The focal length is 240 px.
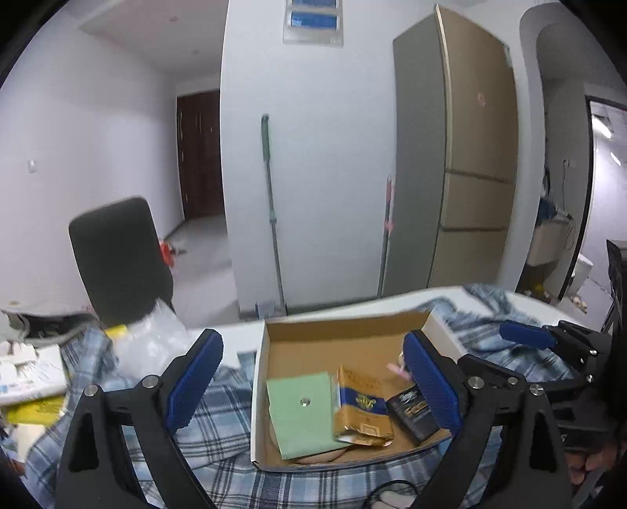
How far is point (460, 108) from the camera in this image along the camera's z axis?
2.229 ft

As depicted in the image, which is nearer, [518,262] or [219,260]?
[518,262]

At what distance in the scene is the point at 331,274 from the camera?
58.05 inches

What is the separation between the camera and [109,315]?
686mm

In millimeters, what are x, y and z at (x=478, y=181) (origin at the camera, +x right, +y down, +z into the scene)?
(724, -364, 829)

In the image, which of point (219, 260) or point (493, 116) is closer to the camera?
point (493, 116)

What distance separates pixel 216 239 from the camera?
2902mm

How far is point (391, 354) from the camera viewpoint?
0.970 ft

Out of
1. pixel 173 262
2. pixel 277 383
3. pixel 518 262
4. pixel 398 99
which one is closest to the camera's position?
pixel 277 383

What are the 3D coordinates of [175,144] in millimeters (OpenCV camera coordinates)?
(-2172, -1896, 2998)

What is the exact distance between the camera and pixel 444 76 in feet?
2.106

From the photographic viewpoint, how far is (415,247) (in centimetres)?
115.6

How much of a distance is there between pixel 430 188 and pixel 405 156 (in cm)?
28.9

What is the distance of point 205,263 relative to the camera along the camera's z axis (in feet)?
7.454

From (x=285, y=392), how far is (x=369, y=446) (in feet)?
0.341

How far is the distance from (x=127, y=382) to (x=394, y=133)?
1466 mm

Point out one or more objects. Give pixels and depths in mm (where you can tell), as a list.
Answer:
- dark chair (118, 255): 658 mm
- clear plastic bag (153, 341)
- fridge (459, 157): 777 mm
- black packet (412, 411): 197 mm
- open cardboard box (345, 333): 316 mm
- green pouch (304, 411): 199 mm

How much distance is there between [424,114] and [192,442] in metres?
1.274
